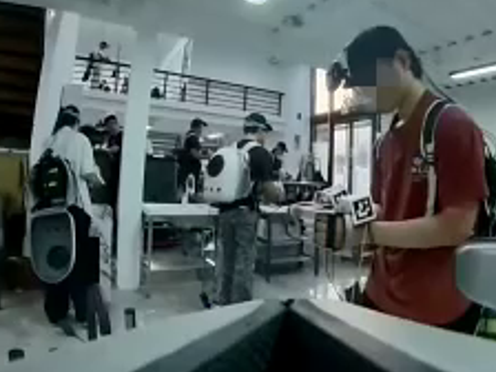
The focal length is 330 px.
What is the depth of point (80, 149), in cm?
215.5
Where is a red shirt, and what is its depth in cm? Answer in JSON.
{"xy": [412, 284], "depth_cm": 79.3}
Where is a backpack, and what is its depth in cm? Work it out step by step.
Location: (226, 173)
Edge pixels: (226, 147), (226, 202)
Size in pixels = 202 - 147 = 55 px
Actual size ≈ 41.8 cm
Distance from the camera = focal length × actual size / size in pixels = 330 × 41.8 / 55 = 250.8 cm
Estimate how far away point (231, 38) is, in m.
3.73
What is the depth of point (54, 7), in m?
2.69
